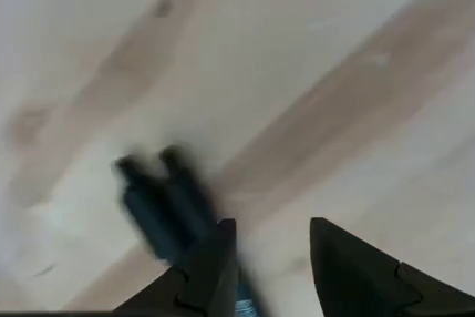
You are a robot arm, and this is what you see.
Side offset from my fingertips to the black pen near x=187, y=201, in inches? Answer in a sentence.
The sideways correction needed to align the end effector with the black pen near x=187, y=201 is 1.0 inches left.
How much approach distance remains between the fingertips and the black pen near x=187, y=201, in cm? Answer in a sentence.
The forward offset of the black pen near x=187, y=201 from the gripper's fingertips along the gripper's axis is 0.8 centimetres.
